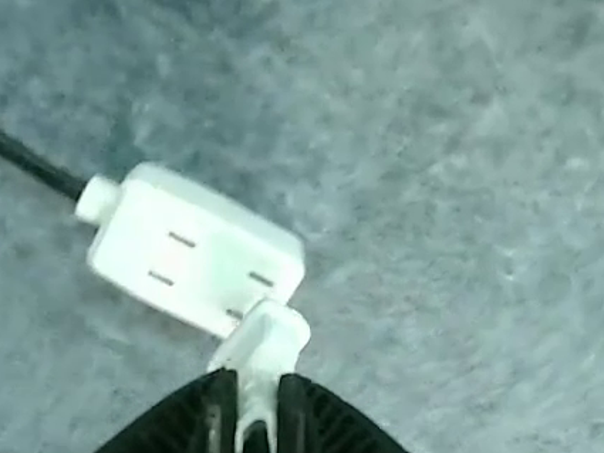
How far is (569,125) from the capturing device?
16.2 cm

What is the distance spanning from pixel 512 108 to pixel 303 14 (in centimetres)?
5.6

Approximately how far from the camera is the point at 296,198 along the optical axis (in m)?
0.17

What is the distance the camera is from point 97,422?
7.68 inches

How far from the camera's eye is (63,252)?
0.576 ft

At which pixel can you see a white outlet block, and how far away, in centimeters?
[195, 263], 15.5 centimeters

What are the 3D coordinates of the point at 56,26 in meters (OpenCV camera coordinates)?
(-0.058, -0.047, 0.156)

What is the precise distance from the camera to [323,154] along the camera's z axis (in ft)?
0.54

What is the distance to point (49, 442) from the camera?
198 mm

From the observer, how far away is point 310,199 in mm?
169

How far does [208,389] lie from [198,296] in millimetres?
46

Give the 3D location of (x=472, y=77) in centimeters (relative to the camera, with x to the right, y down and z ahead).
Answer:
(4.1, -3.6, 15.9)

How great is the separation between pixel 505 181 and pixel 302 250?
56mm

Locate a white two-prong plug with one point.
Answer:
[262,340]

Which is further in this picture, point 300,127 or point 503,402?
point 503,402

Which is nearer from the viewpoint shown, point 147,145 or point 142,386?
point 147,145

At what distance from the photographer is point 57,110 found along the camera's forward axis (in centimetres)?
16.3

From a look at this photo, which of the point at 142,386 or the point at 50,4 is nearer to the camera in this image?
the point at 50,4

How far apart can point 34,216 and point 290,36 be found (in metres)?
0.08
